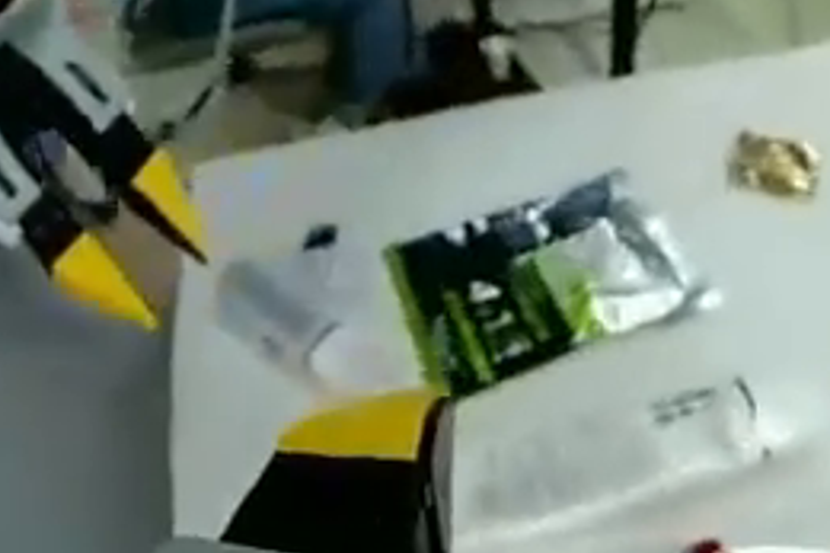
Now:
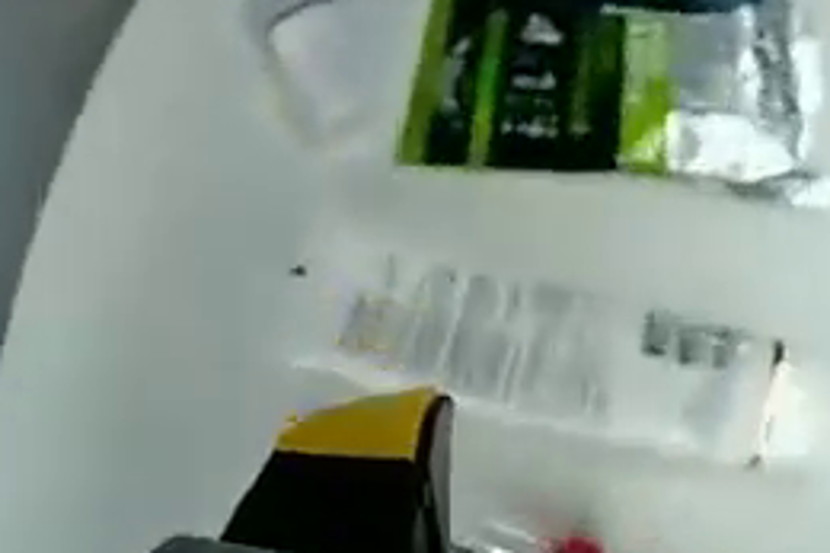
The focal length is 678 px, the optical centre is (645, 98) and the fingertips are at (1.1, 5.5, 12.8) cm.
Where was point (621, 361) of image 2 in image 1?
[652, 436]
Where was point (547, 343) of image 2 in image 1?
[602, 451]
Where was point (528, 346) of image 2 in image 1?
[592, 459]
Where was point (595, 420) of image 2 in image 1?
[659, 475]
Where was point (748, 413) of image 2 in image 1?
[744, 426]
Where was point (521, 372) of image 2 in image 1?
[598, 475]
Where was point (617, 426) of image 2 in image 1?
[674, 472]
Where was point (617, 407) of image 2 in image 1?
[667, 461]
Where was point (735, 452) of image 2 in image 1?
[751, 453]
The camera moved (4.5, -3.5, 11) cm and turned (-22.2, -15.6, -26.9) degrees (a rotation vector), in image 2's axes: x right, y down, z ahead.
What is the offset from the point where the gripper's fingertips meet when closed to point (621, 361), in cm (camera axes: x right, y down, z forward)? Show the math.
In image 1: (652, 436)
Lens distortion: too large to triangulate
Depth ~ 18.2 cm
Right of the camera ~ -0.7 cm
Down from the camera ~ 7.4 cm
Offset = (right, down, depth) - fingertips = (-0.7, 7.4, 18.2) - (1.1, 5.5, 12.8) = (-1.8, 1.9, 5.4) cm
Between the fingers? no
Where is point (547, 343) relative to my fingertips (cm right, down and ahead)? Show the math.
In image 1: (602, 451)
Lens distortion: too large to triangulate
Depth ~ 18.6 cm
Right of the camera ~ -2.8 cm
Down from the camera ~ 7.1 cm
Offset = (right, down, depth) - fingertips = (-2.8, 7.1, 18.6) - (1.1, 5.5, 12.8) = (-3.9, 1.6, 5.8) cm
Between the fingers? no
